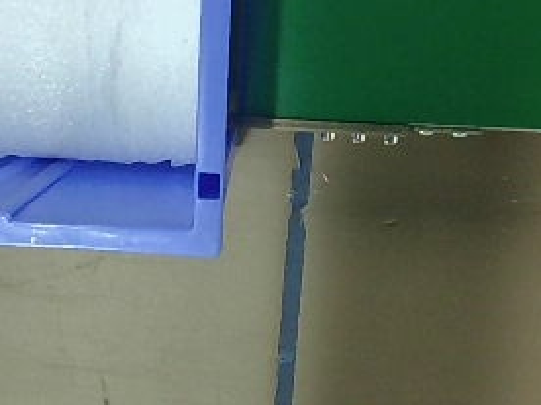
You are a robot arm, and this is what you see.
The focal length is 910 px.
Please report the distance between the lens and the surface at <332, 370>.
20.5 in.
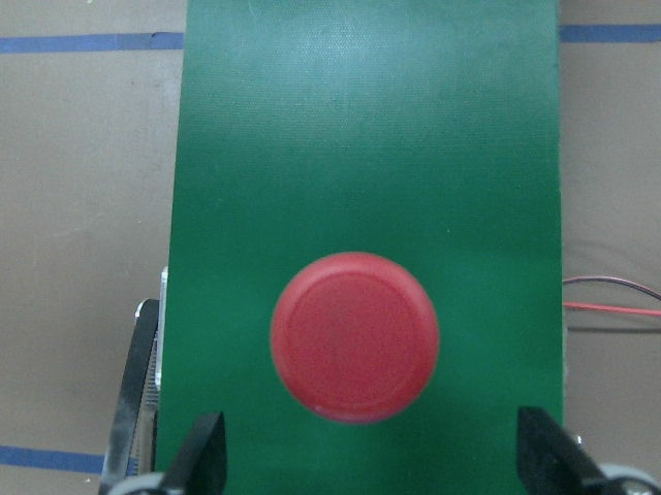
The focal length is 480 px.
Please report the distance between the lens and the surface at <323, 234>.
7.2 in.
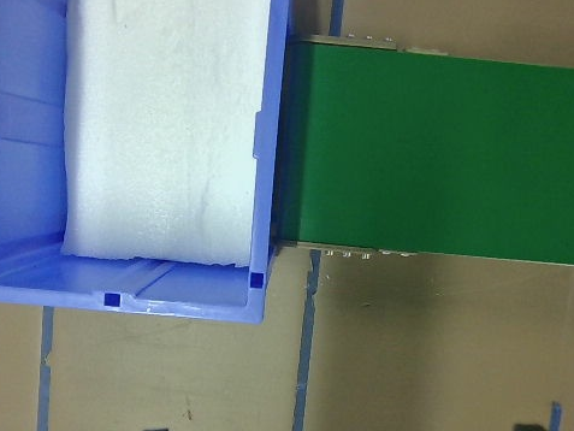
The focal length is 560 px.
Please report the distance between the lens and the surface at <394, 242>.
16.9 in.
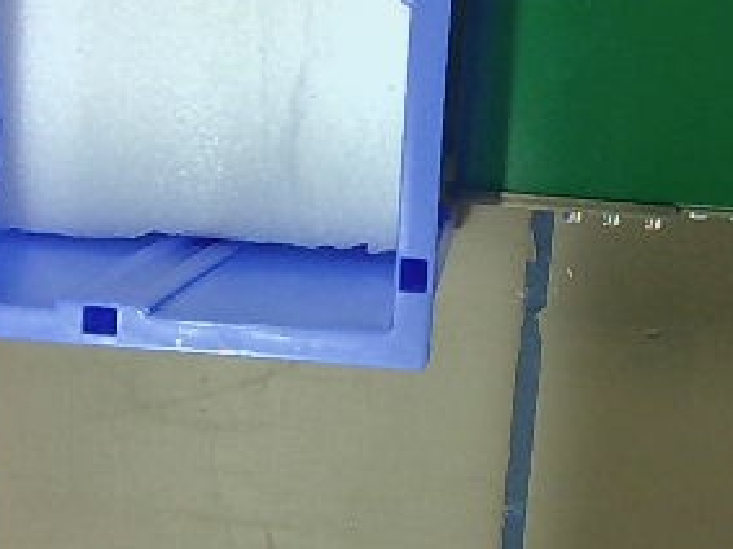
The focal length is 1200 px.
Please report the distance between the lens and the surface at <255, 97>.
18.2 in.
